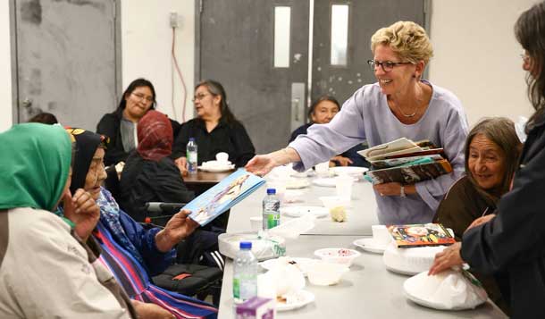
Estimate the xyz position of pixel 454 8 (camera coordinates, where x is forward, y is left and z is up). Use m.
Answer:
(6.73, -1.89, 1.57)

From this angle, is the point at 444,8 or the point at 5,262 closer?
the point at 5,262

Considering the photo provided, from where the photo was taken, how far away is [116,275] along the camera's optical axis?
245 centimetres

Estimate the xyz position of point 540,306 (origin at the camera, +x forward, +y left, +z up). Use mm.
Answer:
(1693, -700, -384)

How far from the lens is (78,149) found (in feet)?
7.63

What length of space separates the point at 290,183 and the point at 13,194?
274 centimetres

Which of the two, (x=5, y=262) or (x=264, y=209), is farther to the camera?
(x=264, y=209)

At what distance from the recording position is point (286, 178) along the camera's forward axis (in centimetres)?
432

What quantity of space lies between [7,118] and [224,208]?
5.13m

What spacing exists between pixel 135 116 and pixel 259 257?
12.7ft

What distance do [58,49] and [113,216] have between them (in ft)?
15.7

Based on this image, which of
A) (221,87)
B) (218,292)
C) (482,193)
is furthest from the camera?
(221,87)

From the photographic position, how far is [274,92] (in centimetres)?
694

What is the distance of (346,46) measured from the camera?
22.7 feet

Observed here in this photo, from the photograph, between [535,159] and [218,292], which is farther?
[218,292]

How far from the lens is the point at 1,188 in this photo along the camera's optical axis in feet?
5.38

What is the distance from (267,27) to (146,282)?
464cm

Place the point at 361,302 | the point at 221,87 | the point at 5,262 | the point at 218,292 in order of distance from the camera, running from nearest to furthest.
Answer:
the point at 5,262 < the point at 361,302 < the point at 218,292 < the point at 221,87

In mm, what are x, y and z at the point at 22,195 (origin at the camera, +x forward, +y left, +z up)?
(1646, 635, -91)

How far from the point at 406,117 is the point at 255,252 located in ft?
3.16

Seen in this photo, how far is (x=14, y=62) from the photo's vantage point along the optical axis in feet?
22.4

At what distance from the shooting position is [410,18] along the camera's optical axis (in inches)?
269

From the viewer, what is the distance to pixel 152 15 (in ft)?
22.2
